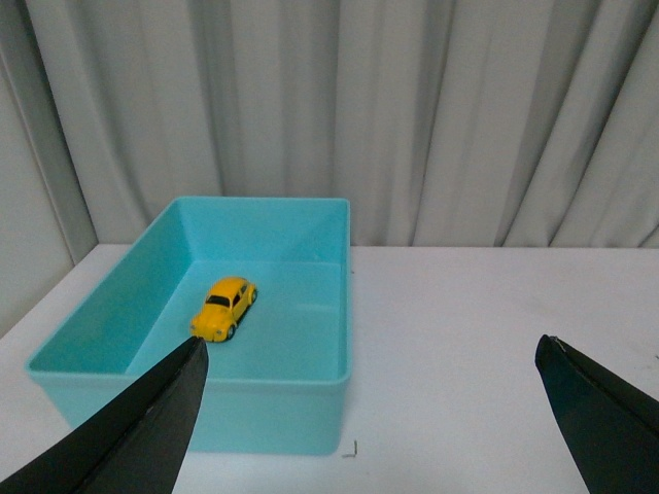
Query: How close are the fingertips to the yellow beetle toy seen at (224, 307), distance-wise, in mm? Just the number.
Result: 376
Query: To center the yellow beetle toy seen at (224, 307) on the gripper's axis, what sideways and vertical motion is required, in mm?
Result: left by 124; down by 210
